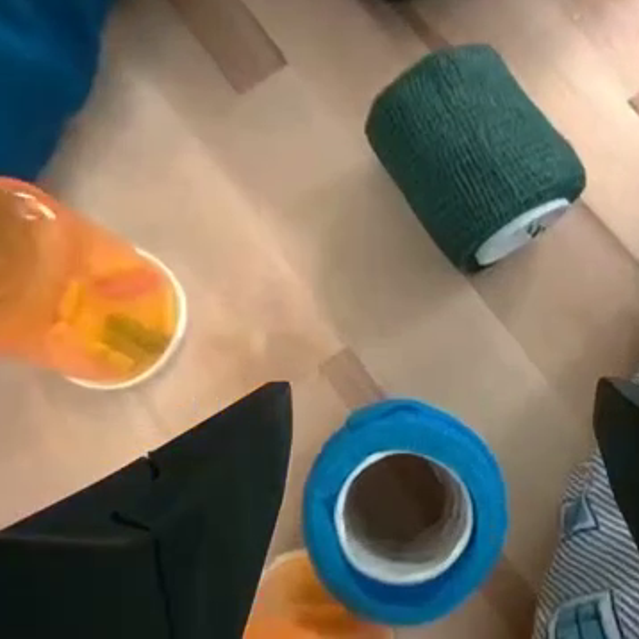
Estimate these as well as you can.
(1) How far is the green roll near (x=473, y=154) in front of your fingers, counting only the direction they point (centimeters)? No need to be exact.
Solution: Roughly 7cm.
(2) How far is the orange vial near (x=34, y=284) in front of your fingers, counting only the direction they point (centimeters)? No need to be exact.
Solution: Roughly 3cm.
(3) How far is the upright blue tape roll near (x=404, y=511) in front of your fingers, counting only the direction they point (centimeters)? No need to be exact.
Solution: Roughly 5cm.
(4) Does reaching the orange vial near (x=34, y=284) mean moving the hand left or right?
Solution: It's left for the orange vial near (x=34, y=284).
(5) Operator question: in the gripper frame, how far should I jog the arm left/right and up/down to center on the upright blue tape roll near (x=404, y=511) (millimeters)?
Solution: Shift 11mm left and 61mm down.
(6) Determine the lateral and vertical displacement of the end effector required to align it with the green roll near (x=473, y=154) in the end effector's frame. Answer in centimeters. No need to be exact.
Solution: You'd move 1cm right and 4cm up.
